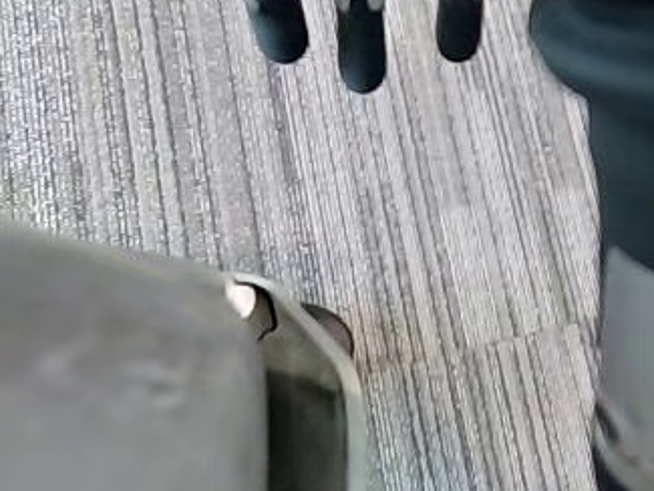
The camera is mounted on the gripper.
what depth is the spot at pixel (554, 314) at
Measure in metres. Digits only.
0.453
The spot at pixel (455, 91) or the spot at pixel (232, 373), farther from camera?
spot at pixel (455, 91)
Can you tell how far the spot at pixel (302, 445) is from the camera, in metres? Digits only.
0.085
What's nearer the camera in this picture, the spot at pixel (570, 286) or the spot at pixel (53, 477)?
spot at pixel (53, 477)
Camera-to-spot at pixel (318, 399) range, in metres? Digits only.
0.083
What's the 3D distance the spot at pixel (302, 445) to the spot at pixel (318, 399), in metres? Digits only.
0.007
